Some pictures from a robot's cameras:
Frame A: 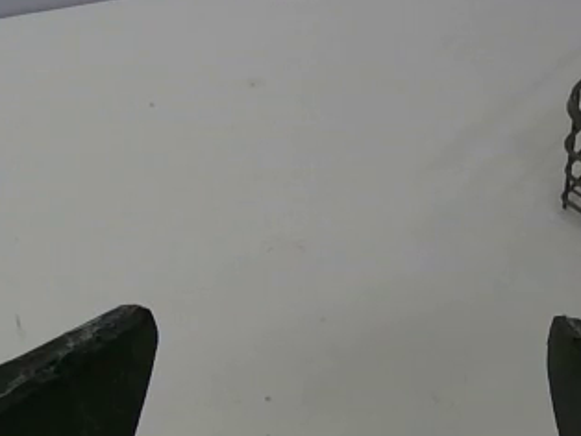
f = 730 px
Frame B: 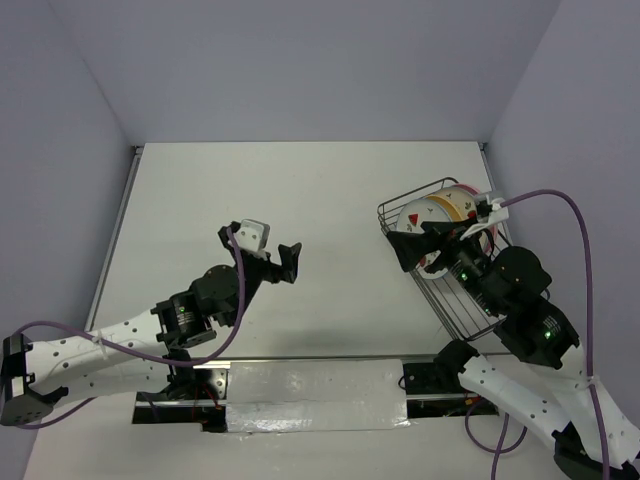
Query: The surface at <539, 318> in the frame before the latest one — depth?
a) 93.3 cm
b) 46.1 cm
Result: b
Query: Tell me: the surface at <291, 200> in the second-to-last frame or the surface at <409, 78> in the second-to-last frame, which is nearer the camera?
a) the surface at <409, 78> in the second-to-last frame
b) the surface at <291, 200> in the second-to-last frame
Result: b
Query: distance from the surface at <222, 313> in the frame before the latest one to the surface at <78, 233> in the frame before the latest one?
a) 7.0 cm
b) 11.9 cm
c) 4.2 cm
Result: b
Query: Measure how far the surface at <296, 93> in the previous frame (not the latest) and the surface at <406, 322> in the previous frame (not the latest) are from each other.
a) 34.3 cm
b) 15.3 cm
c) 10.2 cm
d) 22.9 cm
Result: d
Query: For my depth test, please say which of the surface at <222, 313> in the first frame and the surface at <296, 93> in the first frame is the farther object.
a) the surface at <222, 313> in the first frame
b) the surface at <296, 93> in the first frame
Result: b
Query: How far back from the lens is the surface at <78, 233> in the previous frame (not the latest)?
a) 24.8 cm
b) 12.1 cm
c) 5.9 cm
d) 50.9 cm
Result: d
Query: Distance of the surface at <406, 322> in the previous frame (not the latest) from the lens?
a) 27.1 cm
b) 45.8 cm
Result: b
